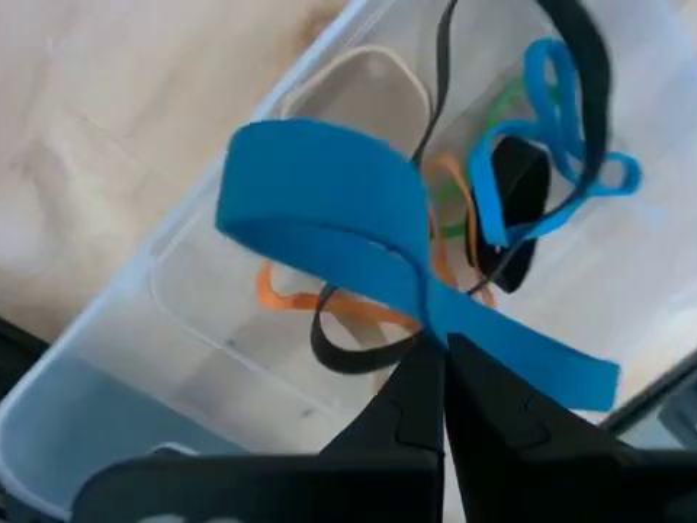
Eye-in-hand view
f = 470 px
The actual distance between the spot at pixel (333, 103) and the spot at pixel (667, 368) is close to 21.8 centimetres.
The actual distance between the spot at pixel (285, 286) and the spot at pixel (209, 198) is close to 4.4 centimetres.
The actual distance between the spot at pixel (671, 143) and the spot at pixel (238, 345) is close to 19.5 centimetres.
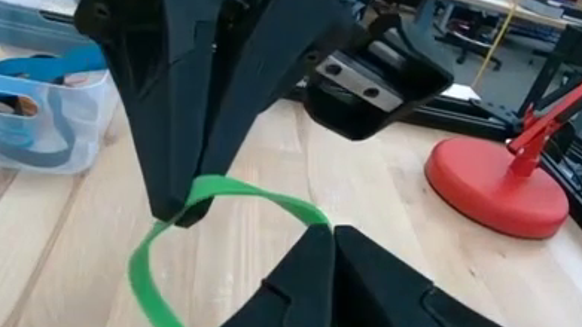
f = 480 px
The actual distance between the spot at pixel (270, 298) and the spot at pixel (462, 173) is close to 45.0 centimetres.
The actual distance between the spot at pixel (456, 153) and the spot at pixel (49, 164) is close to 39.2 centimetres.
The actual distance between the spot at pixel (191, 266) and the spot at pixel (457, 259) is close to 22.5 centimetres.
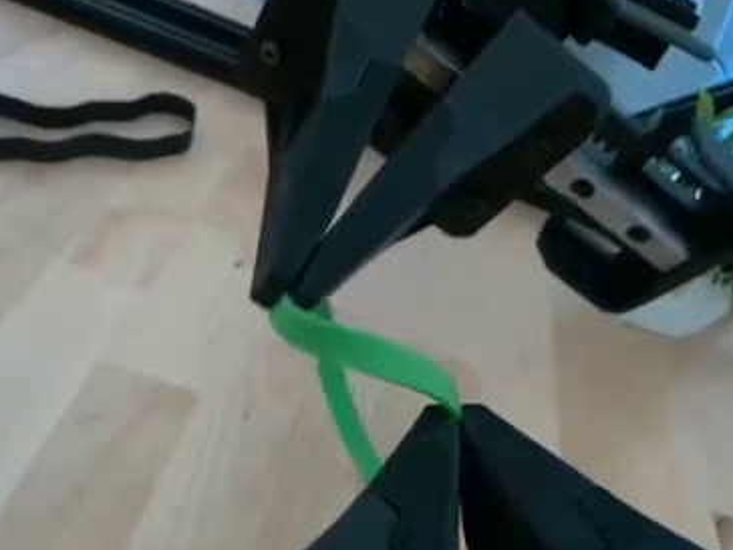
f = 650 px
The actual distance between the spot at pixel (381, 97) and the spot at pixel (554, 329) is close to 32.6 centimetres.
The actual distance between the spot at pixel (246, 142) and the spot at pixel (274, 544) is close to 29.2 centimetres.
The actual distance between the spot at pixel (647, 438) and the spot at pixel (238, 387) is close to 23.8 centimetres.
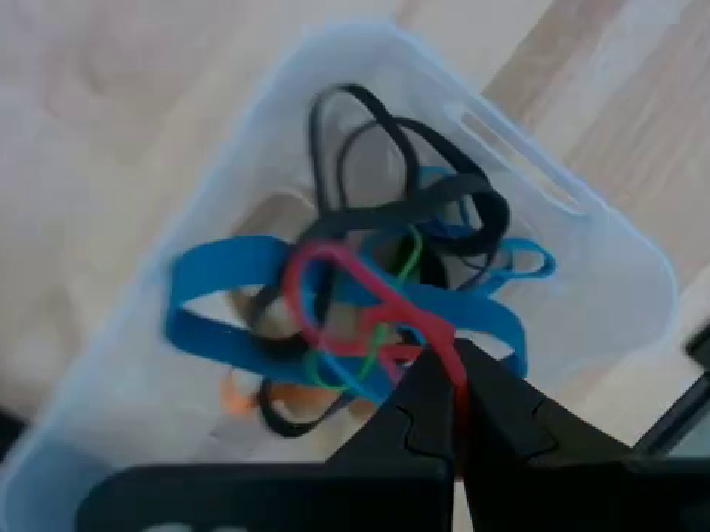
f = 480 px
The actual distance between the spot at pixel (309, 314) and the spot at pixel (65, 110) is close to 13.0 centimetres.
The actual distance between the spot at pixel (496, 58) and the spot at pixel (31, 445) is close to 26.5 centimetres.
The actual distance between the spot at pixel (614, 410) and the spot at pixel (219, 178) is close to 22.3 centimetres.
